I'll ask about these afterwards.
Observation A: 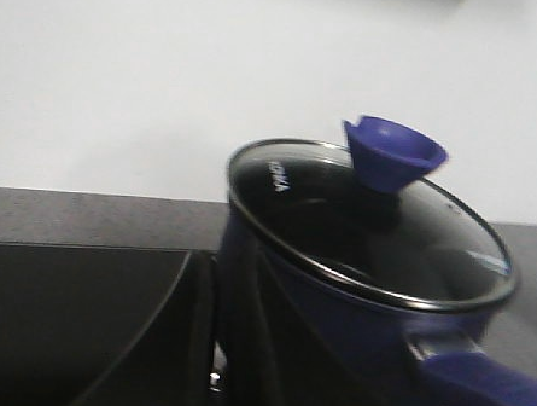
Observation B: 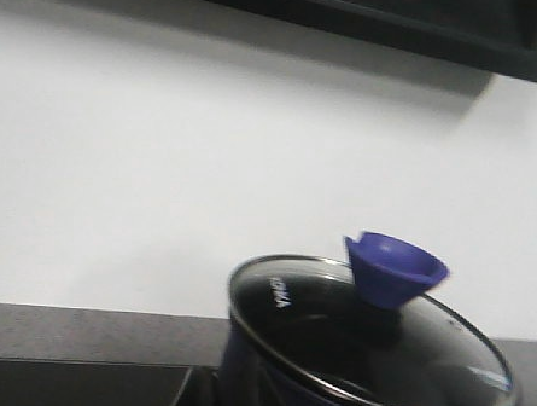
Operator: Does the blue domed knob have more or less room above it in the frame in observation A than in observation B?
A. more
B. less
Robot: B.
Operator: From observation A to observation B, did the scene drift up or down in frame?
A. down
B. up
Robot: A.
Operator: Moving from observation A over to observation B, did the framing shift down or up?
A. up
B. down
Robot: A.
